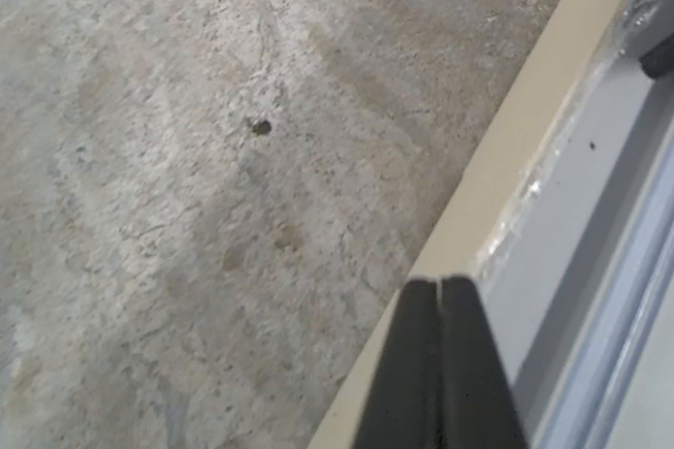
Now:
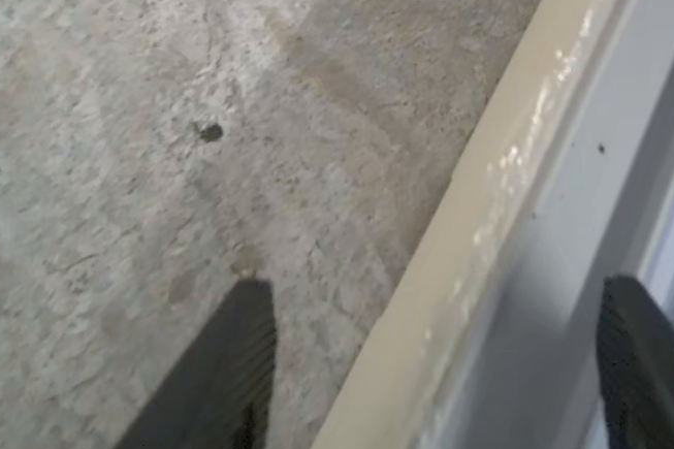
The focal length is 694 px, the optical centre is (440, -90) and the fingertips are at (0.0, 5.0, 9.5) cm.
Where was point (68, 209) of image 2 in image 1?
[141, 185]
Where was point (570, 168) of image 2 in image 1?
[565, 159]
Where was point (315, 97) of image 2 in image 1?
[350, 102]
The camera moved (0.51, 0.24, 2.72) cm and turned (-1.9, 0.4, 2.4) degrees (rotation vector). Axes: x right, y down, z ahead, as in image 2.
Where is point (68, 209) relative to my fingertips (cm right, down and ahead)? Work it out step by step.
In image 1: (141, 185)
Lens distortion: small
With the camera's turn undone = (141, 185) rotated by (1.9, -0.4, -2.4) degrees = (150, 172)
Parallax in x = 150 - 68 = 82 px
Pixels from centre = 150 - 440 = -290 px
Depth = (focal length × move right - pixels from centre × move ahead) / parallax = (694 × 0.51 - (-290) × 2.72) / 82 = (353.94 - (-788.8)) / 82 = 1142.74 / 82 = 13.9 cm
Right of the camera ≈ -7.4 cm
Down from the camera ≈ 5.6 cm
Offset = (right, down, depth) - fingertips = (-7.4, 5.6, 13.9) - (0.0, 5.0, 9.5) = (-7.4, 0.6, 4.4) cm
Between the fingers? no
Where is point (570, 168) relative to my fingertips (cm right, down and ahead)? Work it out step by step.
In image 1: (565, 159)
Lens distortion: small, but non-square pixels can throw off triangulation
Depth ≈ 11.1 cm
Right of the camera ≈ 2.1 cm
Down from the camera ≈ 3.9 cm
Offset = (right, down, depth) - fingertips = (2.1, 3.9, 11.1) - (0.0, 5.0, 9.5) = (2.1, -1.1, 1.6) cm
Between the fingers? no
